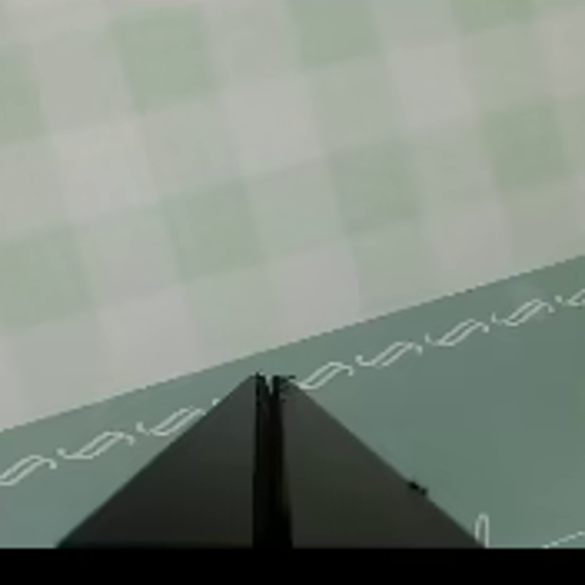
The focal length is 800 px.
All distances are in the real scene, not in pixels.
From the spot at [94, 440] to the spot at [400, 320] it is six inches.
The distance of the spot at [297, 294] from the spot at [493, 154] is about five inches.
Between the spot at [430, 254] and the spot at [157, 161], the distance is five inches.
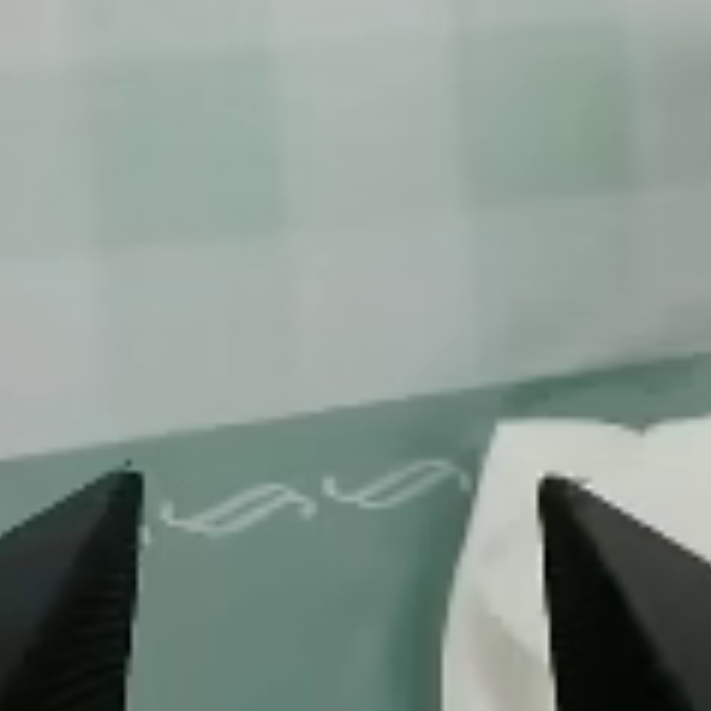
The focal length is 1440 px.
From the spot at [104, 74] to the spot at [170, 397] it is three inches.
The distance of the spot at [642, 349] from the spot at [319, 301] is about three inches.
Between the spot at [80, 313] and the spot at [480, 439], the distance is four inches.
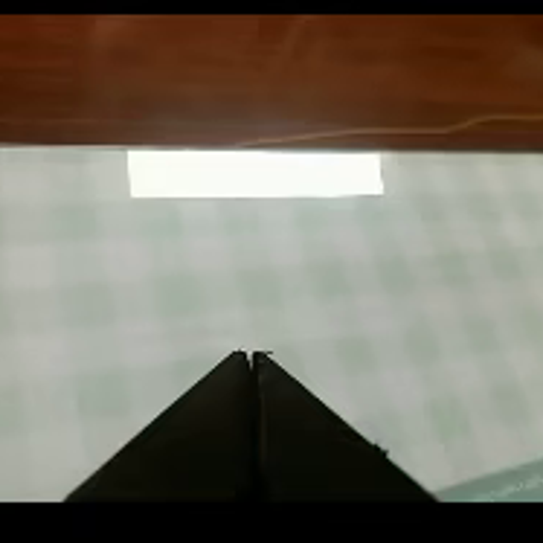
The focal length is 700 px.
From the spot at [306, 184] to the spot at [97, 164] it is eight inches.
The distance of the spot at [466, 413] from the spot at [204, 317] is about ten inches.
Between the spot at [56, 358] and the spot at [422, 259], the distance is fifteen inches.
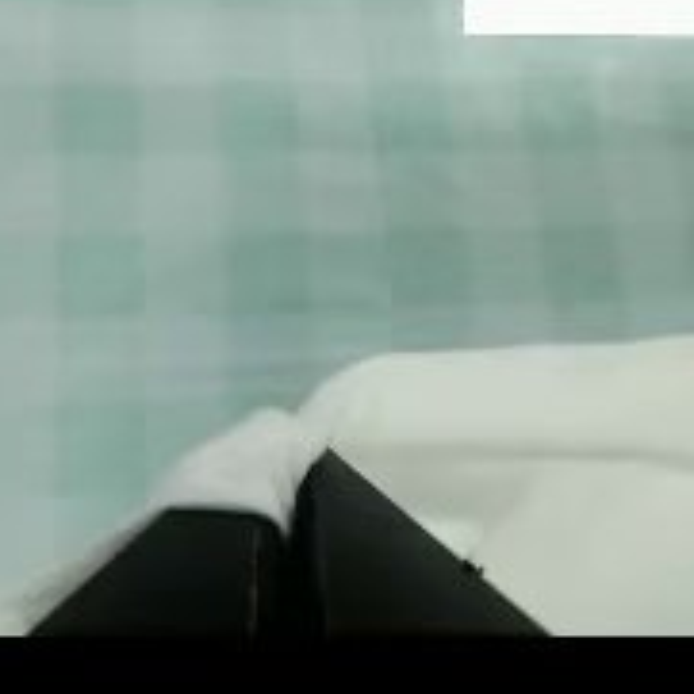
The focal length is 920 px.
From the spot at [347, 327] to the spot at [51, 220] it is six inches.
The distance of the spot at [51, 538] from the spot at [143, 105] is about eight inches.
Between the spot at [481, 251] and the spot at [201, 120], the distance is six inches.
